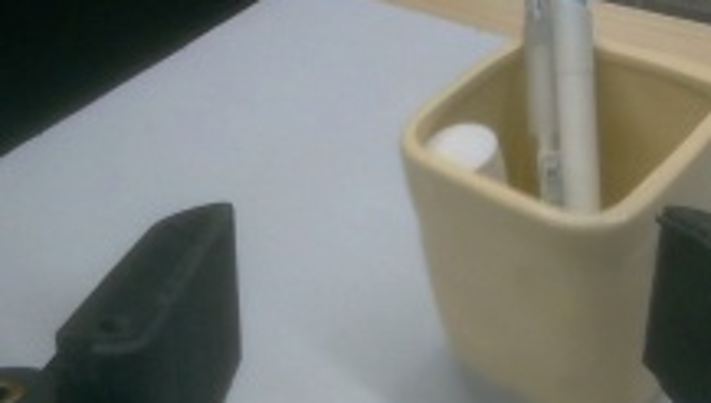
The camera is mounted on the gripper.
- distance between the cup at (x=571, y=253) and point (x=1, y=70): 81 centimetres
- distance from camera to the cup at (x=571, y=253): 19 centimetres
- far object the white pen at (x=561, y=90) vs point (x=162, y=113): Point (x=162, y=113)
- distance from camera to point (x=244, y=24): 57 centimetres
- range to point (x=499, y=398): 27 centimetres
- depth reading for point (x=466, y=119): 24 centimetres
